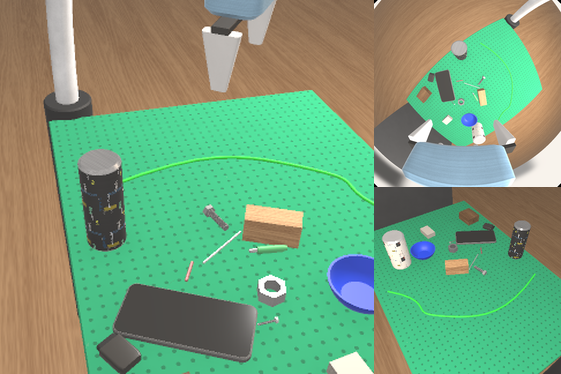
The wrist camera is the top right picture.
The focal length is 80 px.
How far do the arm's fingertips sit from the bolt at column 481, row 80, in centimetres? Roughly is fine. Reply in plain English. Measured from the fingertips, the bolt at column 481, row 80 is 28 centimeters away.
Compute the up-down displacement of the can at column 459, row 49 from the gripper's pointing axis in the gripper's own frame. In centimetres, please. Roughly is fine. Reply in plain English. The up/down offset of the can at column 459, row 49 from the tool axis, in the gripper's own frame, is 15 centimeters up.
How far left or right should I steer the arm to line up with the driver bit at column 472, row 85, in centimetres? Roughly is fine. Reply in plain English. With respect to the gripper tips, the lateral displacement of the driver bit at column 472, row 85 is 3 centimeters right.
Identify whether the phone is left or right of the gripper in the image. Reply in plain English. From the hand's current position, the phone is to the left.
Give the horizontal offset in the image from the fingertips to the plug at column 475, row 97. In centimetres, please. Roughly is fine. Reply in plain English. Measured left/right from the fingertips, the plug at column 475, row 97 sits 5 centimeters right.
how far is the hand from the nut at the finger tips
In centimetres, please. Roughly is fine. Reply in plain English. From the fingertips, the distance to the nut comes to 29 centimeters.
How far off is the block at column 482, row 97 from the hand's fingertips, in centimetres? Roughly is fine. Reply in plain English. Measured at the fingertips, my distance to the block at column 482, row 97 is 26 centimeters.
